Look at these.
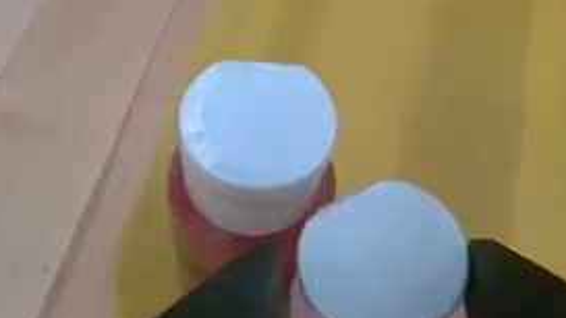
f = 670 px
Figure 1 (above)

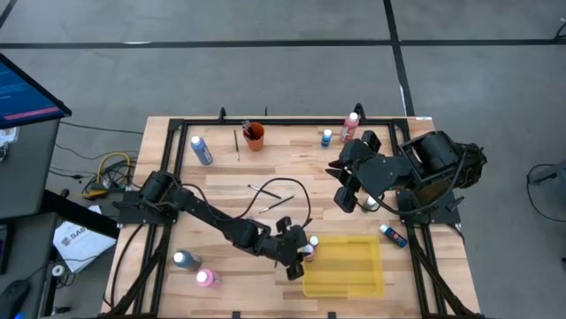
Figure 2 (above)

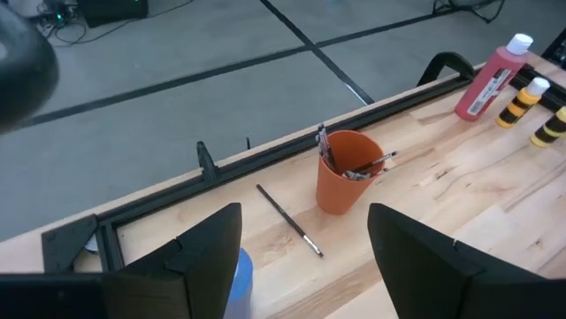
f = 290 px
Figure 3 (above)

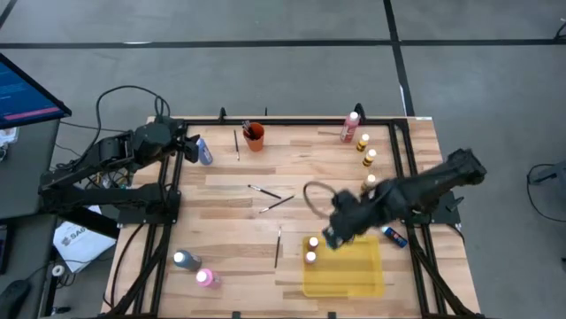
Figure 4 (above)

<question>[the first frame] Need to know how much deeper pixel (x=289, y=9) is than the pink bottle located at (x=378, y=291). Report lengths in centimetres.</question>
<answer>15.1</answer>
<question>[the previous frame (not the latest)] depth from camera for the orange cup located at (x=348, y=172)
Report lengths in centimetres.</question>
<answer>31.7</answer>
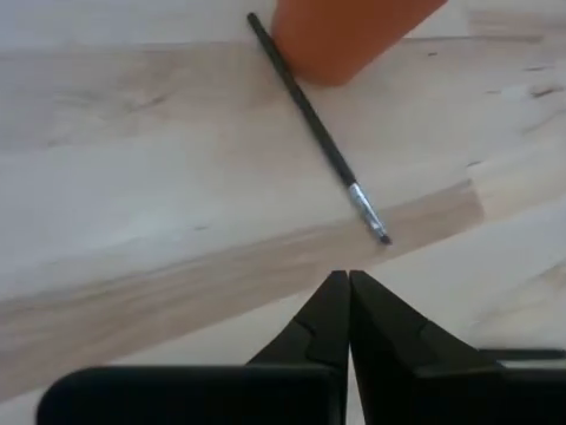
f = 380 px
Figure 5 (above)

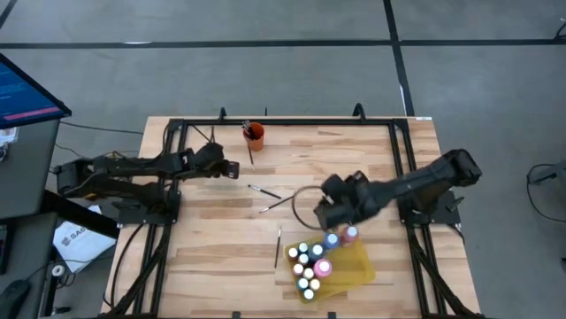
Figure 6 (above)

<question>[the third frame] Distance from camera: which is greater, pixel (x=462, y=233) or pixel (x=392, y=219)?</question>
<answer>pixel (x=462, y=233)</answer>
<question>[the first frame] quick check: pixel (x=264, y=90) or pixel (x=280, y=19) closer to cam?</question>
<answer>pixel (x=264, y=90)</answer>
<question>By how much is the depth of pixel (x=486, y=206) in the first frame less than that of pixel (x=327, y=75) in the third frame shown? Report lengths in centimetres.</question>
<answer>187.5</answer>
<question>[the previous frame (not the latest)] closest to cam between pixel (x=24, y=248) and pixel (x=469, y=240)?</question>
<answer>pixel (x=24, y=248)</answer>
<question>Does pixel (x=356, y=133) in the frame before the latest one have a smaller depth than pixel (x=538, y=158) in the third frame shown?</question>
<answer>yes</answer>
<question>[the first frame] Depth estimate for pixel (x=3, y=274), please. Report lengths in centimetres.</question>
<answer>19.6</answer>
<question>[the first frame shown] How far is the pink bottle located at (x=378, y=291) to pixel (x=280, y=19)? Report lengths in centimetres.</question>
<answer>16.5</answer>
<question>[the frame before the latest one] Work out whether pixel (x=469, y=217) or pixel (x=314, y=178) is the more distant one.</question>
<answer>pixel (x=469, y=217)</answer>
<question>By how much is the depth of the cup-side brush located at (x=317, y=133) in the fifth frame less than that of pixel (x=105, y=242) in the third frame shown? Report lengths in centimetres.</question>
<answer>15.1</answer>
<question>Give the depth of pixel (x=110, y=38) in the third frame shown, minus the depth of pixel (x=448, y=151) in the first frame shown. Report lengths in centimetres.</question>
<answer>193.6</answer>
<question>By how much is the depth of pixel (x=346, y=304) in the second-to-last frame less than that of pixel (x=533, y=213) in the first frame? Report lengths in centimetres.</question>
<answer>14.2</answer>
